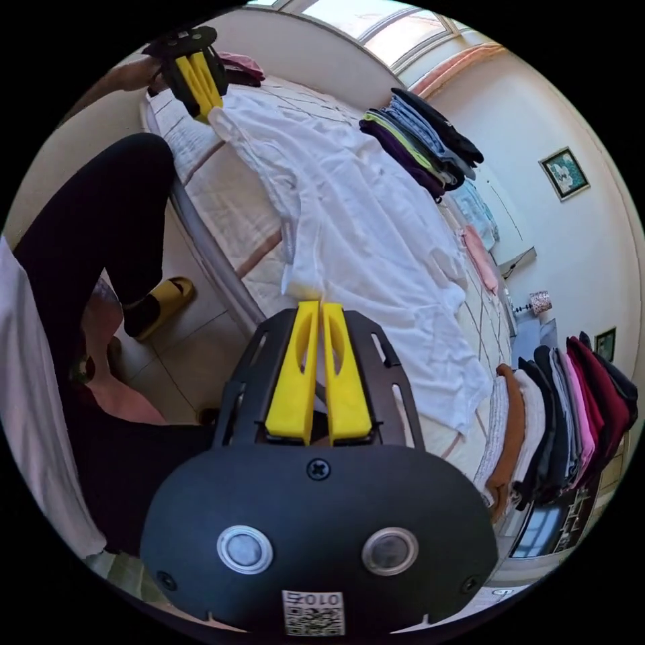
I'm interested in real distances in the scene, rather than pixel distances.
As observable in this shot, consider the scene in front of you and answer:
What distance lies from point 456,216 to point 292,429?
1.158 m

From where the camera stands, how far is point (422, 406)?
0.627 ft

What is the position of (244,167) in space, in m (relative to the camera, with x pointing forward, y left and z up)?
(0.157, 0.088, 0.183)

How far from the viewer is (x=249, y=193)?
0.536ft

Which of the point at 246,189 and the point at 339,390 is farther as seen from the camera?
the point at 246,189

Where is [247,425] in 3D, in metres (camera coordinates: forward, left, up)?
(0.060, 0.027, -0.035)

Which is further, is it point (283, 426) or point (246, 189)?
point (246, 189)

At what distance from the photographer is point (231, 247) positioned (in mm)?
182

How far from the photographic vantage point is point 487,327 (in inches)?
16.11

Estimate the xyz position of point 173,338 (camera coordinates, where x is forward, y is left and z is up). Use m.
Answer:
(0.509, 0.492, -0.033)

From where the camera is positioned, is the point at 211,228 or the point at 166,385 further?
the point at 166,385

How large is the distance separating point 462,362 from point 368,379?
0.791 ft

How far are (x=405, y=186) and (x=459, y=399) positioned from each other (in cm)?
47.0

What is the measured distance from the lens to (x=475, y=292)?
41.8 cm

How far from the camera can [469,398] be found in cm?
22.6

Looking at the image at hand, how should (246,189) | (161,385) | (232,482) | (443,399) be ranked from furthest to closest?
1. (161,385)
2. (443,399)
3. (246,189)
4. (232,482)

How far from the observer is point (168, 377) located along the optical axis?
18.54 inches

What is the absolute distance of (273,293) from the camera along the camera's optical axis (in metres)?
0.185

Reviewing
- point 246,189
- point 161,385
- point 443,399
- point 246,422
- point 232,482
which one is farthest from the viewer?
point 161,385

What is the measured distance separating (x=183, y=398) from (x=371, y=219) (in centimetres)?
67.0

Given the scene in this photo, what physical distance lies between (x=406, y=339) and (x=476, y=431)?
10.09 inches

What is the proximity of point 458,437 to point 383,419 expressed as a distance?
0.271 meters

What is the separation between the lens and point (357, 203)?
0.212 m
